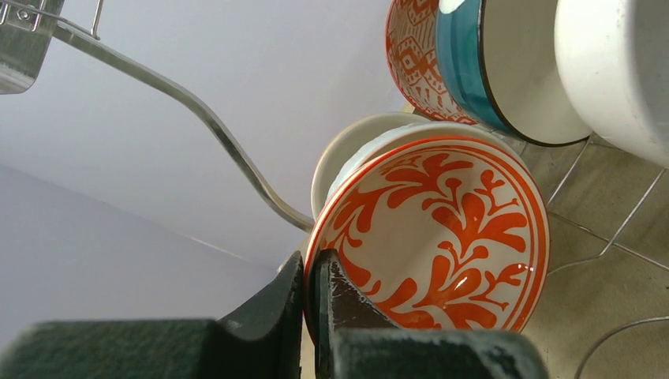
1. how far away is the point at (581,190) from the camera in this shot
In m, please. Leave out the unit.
0.214
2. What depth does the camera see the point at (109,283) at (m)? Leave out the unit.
0.592
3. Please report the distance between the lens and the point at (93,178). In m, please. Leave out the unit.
0.658
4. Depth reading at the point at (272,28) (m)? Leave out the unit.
0.497
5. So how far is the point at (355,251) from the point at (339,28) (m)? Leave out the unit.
0.431
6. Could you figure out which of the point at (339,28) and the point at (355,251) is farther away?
point at (339,28)
